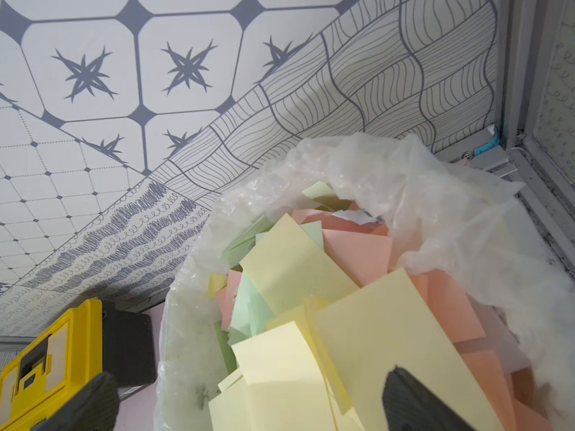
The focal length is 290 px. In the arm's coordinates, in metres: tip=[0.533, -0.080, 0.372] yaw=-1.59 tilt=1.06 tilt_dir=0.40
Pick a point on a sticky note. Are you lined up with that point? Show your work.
Sticky note: at (289, 268)
Going straight down, the gripper lands at: (321, 382)
Offset right in the picture: about -0.026 m
Offset up in the picture: about 0.065 m
Picture right, in the arm's axes = (cos(yaw), sin(yaw)) = (cos(-1.59), sin(-1.59)) = (-0.019, -1.000)
Picture up, in the arm's axes = (-sin(yaw), cos(yaw)) = (1.000, -0.019)
Move = offset right * picture right + offset up * picture up = -0.026 * (-0.019, -1.000) + 0.065 * (1.000, -0.019) = (0.065, 0.025) m
Target = tip + move = (0.533, -0.080) + (0.065, 0.025) = (0.598, -0.055) m
Length of the move = sqrt(0.065^2 + 0.025^2) = 0.070 m
Lined up (within 0.02 m)? 0.070 >= 0.02, so no
